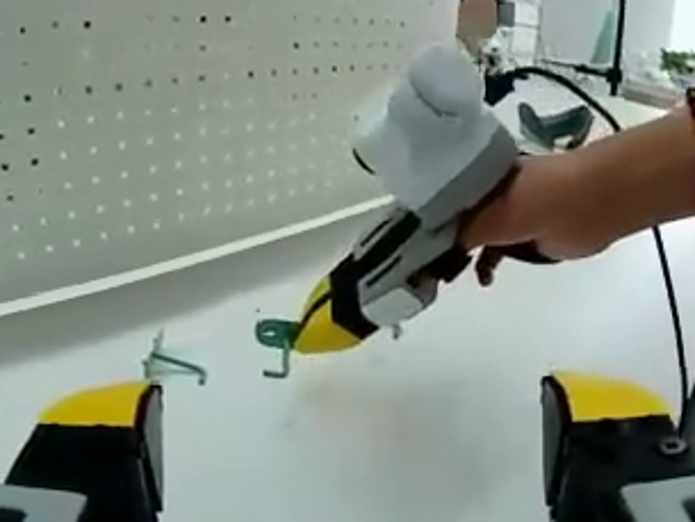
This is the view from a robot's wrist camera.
the point at (x=149, y=263) or the loose hook at pixel (x=165, y=361) nearer to camera Answer: The loose hook at pixel (x=165, y=361).
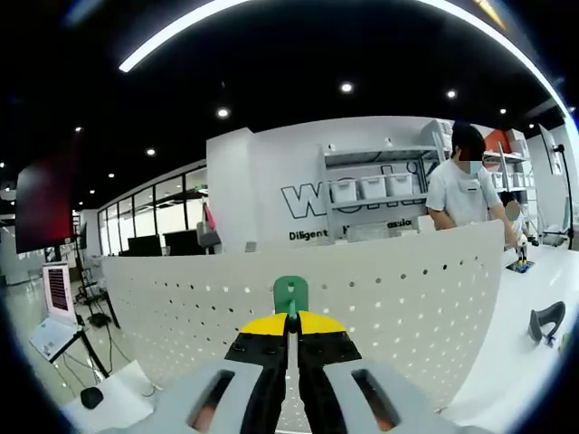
the mounting plate at pixel (x=389, y=298) or the green hook assembly at pixel (x=290, y=293) nearer to camera Answer: The green hook assembly.
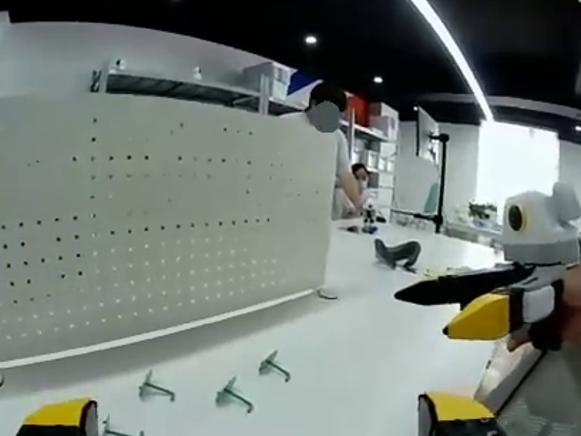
the point at (x=279, y=138) or the pegboard mounting plate at pixel (x=131, y=227) nearer to camera Answer: The pegboard mounting plate at pixel (x=131, y=227).
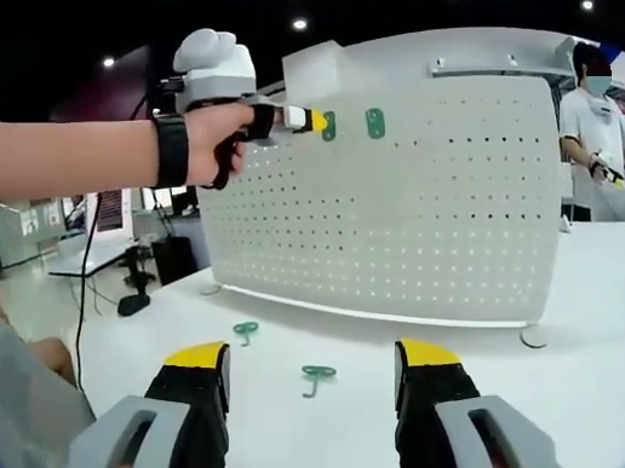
the black wristband at pixel (x=172, y=150) or the white perforated mounting plate at pixel (x=441, y=217) nearer to camera Answer: The black wristband.
